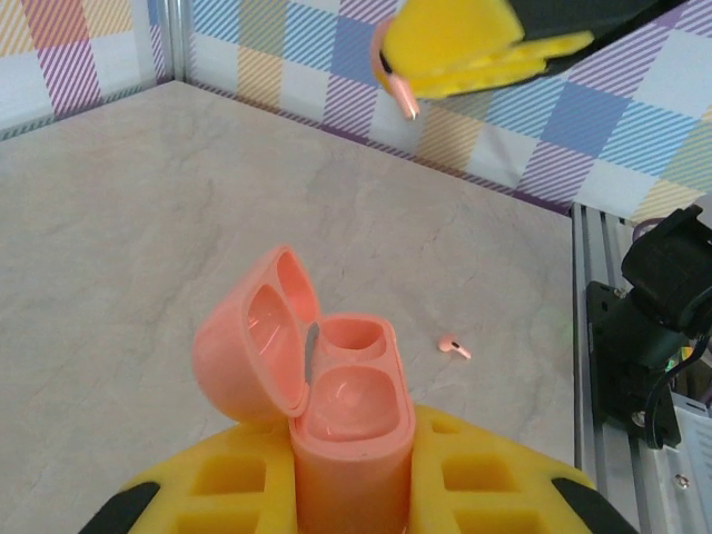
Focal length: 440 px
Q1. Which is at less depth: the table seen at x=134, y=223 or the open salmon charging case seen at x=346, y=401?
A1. The open salmon charging case

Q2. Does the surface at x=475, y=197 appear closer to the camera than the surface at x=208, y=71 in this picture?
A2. Yes

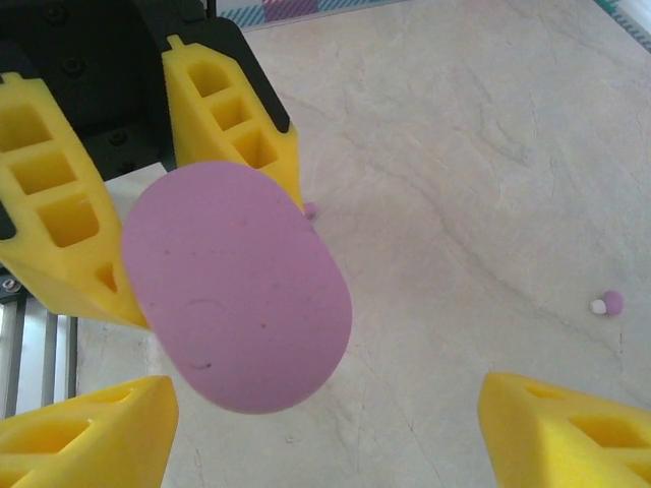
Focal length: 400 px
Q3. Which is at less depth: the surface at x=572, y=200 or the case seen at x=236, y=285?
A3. The case seen at x=236, y=285

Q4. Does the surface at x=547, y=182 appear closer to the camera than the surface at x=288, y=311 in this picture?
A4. No

